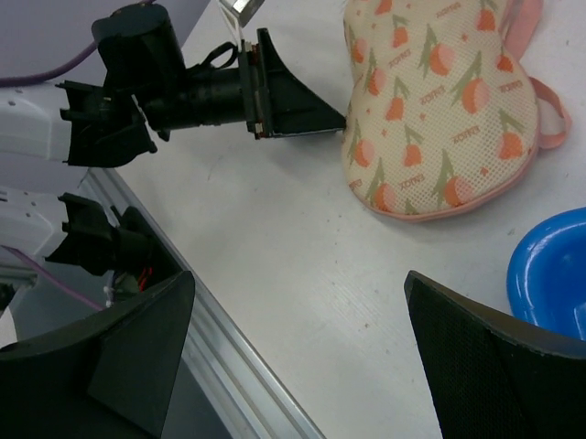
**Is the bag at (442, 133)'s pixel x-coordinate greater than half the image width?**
Yes.

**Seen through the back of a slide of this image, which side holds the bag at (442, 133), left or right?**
Left.

